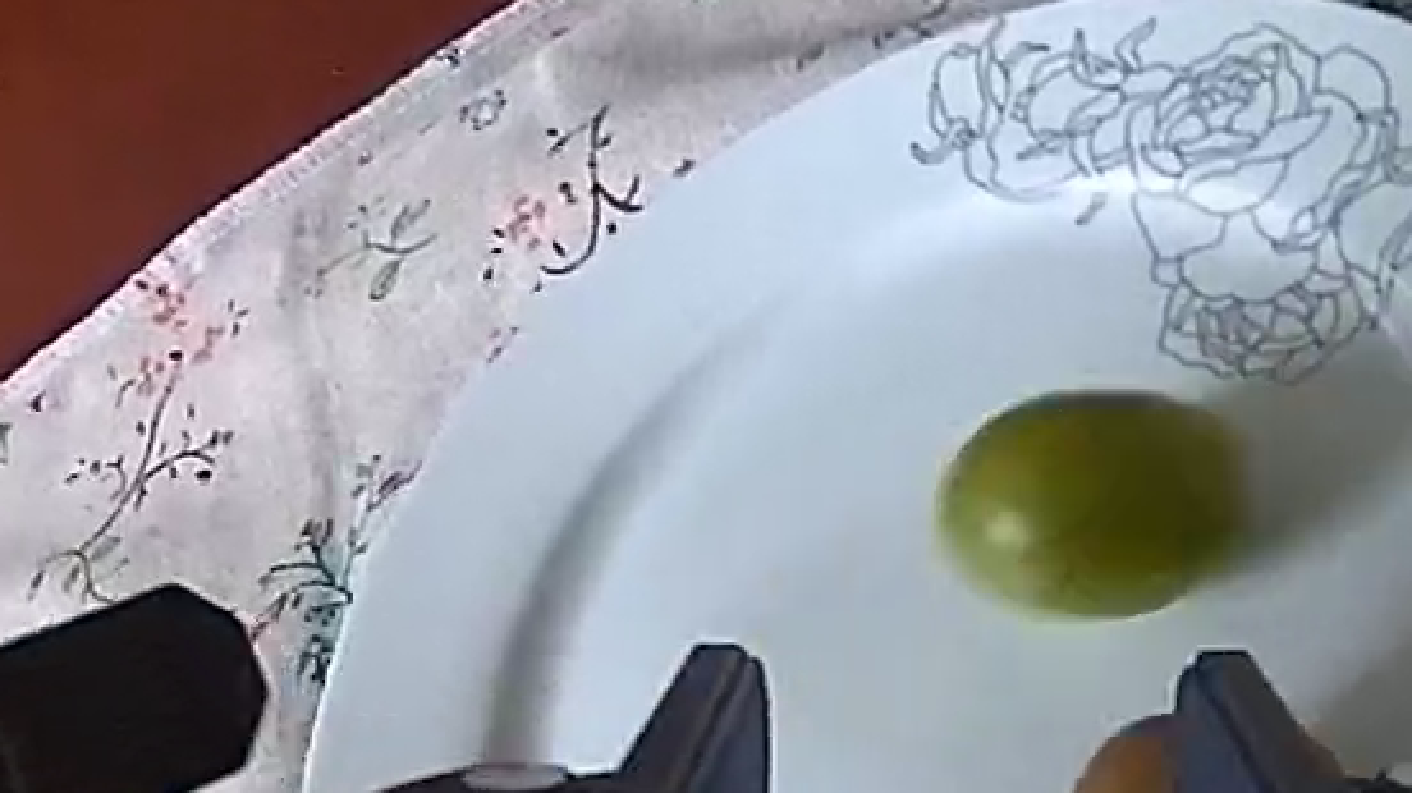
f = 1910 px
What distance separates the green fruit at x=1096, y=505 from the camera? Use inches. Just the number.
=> 8.8
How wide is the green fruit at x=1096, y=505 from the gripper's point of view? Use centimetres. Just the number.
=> 3.8
